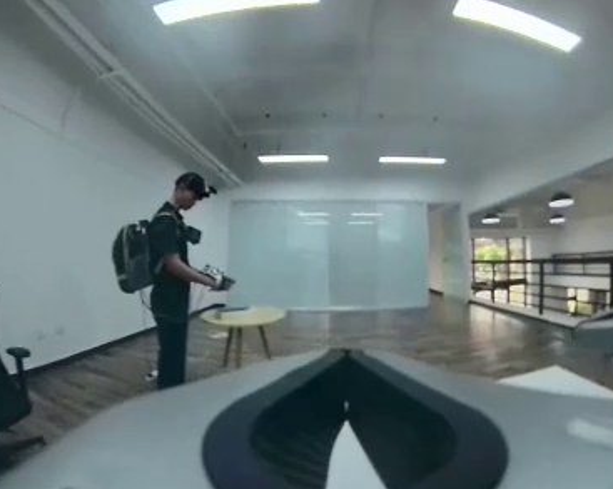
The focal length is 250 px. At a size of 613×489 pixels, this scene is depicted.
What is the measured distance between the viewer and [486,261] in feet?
13.817

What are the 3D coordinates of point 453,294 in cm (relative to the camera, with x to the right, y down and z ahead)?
(326.4, 117.4, 507.5)

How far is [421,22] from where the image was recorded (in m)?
1.949

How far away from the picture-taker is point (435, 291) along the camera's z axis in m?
5.694

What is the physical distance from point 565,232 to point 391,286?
13.130 feet

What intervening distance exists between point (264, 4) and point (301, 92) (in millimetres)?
2310

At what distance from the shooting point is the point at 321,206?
4957 mm

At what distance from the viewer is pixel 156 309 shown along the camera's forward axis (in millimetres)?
1392

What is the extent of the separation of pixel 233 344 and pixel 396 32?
159.76 inches

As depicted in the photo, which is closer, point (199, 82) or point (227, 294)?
point (199, 82)

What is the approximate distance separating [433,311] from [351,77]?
4.106 m

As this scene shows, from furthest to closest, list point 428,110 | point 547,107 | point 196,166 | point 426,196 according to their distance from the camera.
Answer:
1. point 426,196
2. point 196,166
3. point 428,110
4. point 547,107

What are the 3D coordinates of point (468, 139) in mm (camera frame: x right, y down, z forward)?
(3109, -2039, 4060)

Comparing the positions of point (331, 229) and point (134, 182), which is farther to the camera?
point (331, 229)

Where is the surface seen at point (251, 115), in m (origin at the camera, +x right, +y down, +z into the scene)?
(-0.982, -2.180, 4.021)

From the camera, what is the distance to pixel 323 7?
189.6 cm

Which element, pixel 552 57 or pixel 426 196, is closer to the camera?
pixel 552 57

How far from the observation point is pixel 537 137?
266.3cm

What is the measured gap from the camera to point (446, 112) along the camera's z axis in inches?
136.98

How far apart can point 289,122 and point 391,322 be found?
373.1 cm

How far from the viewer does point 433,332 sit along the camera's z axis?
302.3 centimetres

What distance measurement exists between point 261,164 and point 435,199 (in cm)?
370.1

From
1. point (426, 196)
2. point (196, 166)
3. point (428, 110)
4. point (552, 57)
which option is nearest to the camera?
point (552, 57)
